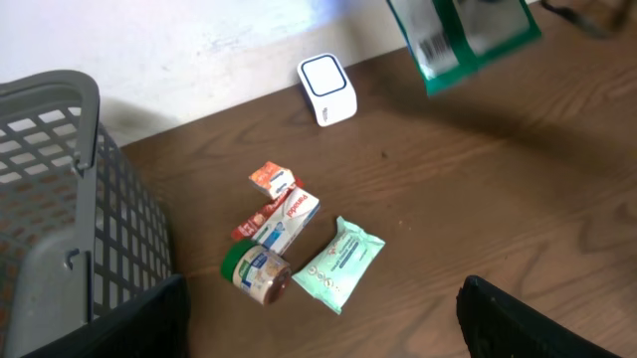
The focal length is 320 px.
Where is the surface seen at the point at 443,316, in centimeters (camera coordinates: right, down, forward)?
(17.3, 19.5, 45.6)

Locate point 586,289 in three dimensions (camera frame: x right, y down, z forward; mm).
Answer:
(381, 159, 459)

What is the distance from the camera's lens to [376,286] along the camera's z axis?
0.49 meters

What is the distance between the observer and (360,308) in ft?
1.55

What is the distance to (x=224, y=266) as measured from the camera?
46.2 cm

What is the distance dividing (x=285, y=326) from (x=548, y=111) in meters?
0.64

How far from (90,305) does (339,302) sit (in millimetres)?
311

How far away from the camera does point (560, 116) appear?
63.1 centimetres

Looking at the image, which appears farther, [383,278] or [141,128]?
[141,128]

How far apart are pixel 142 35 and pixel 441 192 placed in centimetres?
57.9

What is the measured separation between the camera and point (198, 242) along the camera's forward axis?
55.2 cm

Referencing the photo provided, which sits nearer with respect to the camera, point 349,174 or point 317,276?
point 317,276

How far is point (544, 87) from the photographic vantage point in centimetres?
68.0

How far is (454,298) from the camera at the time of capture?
1.533ft

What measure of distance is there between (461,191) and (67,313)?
0.55 metres

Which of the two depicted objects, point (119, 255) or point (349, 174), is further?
point (349, 174)

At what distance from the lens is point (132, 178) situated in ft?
1.42

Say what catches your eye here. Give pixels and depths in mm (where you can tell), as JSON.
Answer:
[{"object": "scanner", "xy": [326, 89], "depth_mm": 631}, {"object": "packet", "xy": [464, 40]}]
